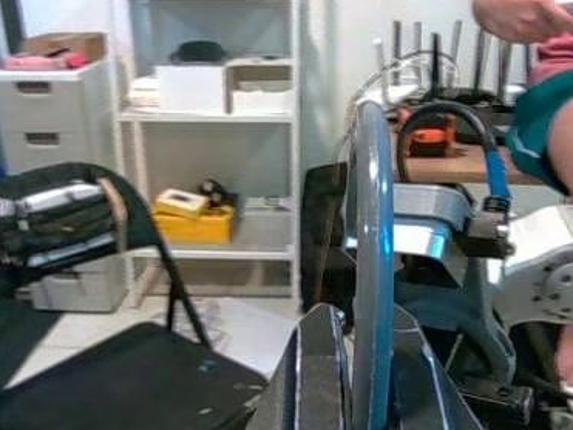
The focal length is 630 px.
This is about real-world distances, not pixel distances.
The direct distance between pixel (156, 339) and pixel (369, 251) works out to 1.114 m.
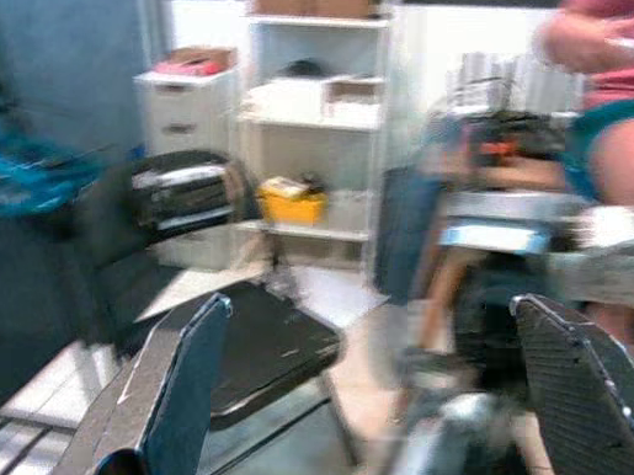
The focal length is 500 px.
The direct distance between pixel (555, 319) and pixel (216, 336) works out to 0.066 m.
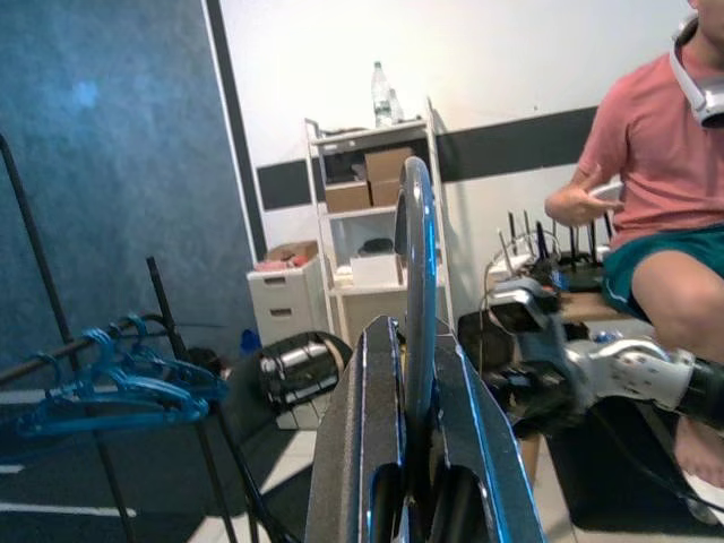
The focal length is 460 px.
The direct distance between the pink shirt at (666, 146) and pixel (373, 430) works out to 1.175 m.
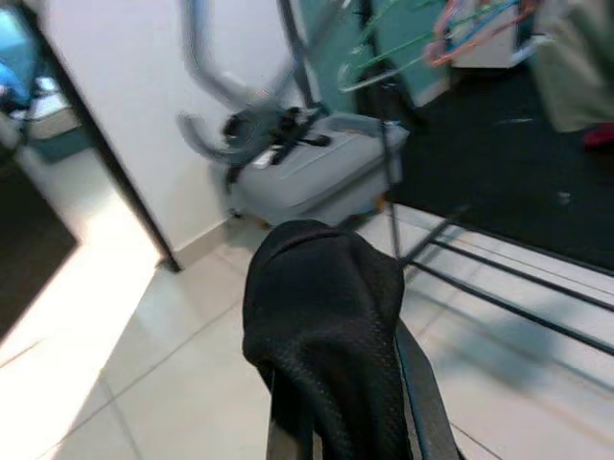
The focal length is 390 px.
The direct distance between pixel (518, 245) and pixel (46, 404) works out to 1.456 m.
